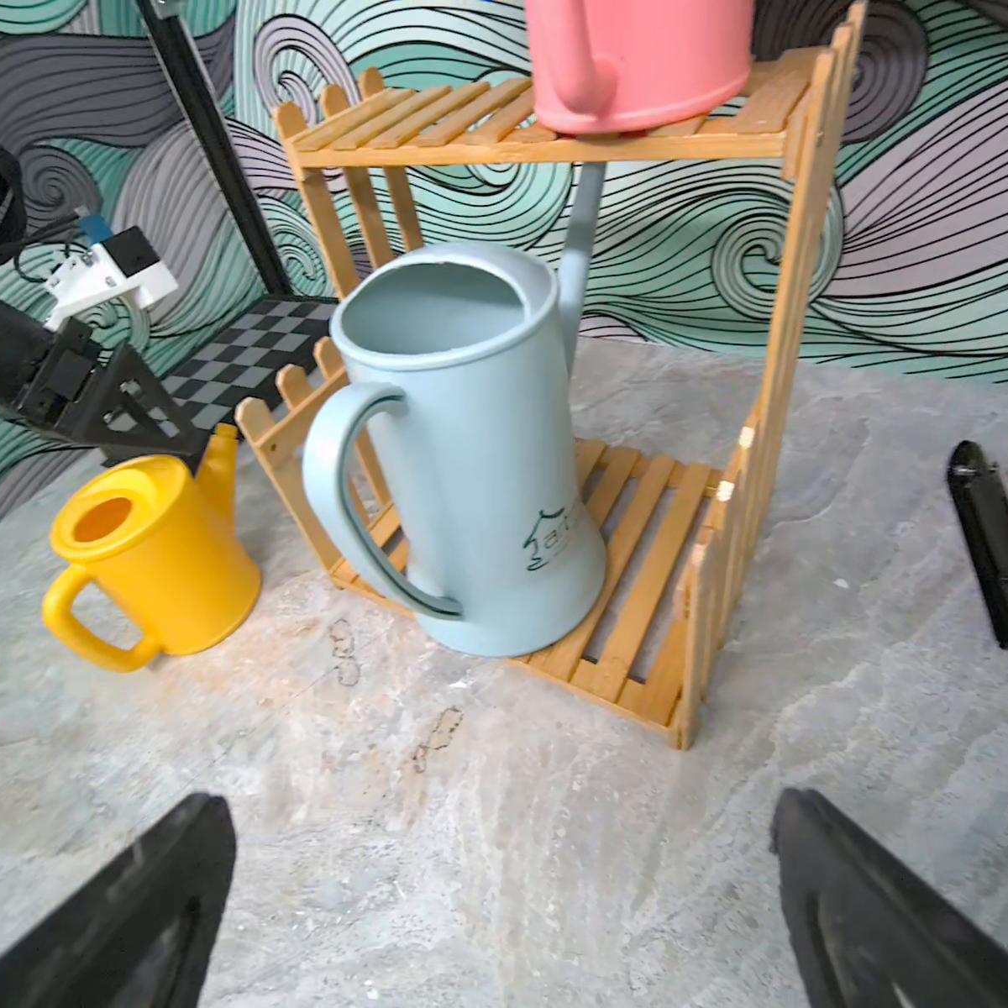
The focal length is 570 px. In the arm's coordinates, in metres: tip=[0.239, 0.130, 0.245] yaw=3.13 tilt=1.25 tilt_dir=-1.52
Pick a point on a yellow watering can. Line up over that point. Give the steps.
Yellow watering can: at (157, 558)
Going straight down, the gripper lands at: (591, 1004)
Gap right in the image ≈ -0.273 m
Gap up in the image ≈ 0.220 m
Image right, in the arm's axes = (cos(yaw), sin(yaw)) = (cos(3.13), sin(3.13)) = (-1.000, 0.012)
Image up, in the arm's axes = (-sin(yaw), cos(yaw)) = (-0.012, -1.000)
Move = gap right × image right + gap up × image up = -0.273 × (-1.000, 0.012) + 0.220 × (-0.012, -1.000) = (0.270, -0.223) m
Target = tip + move = (0.239, 0.130) + (0.270, -0.223) = (0.509, -0.093) m
Distance to move = √(0.270² + (-0.223)²) = 0.350 m
Lined up already (within 0.02 m)? 0.350 ≥ 0.02, so no
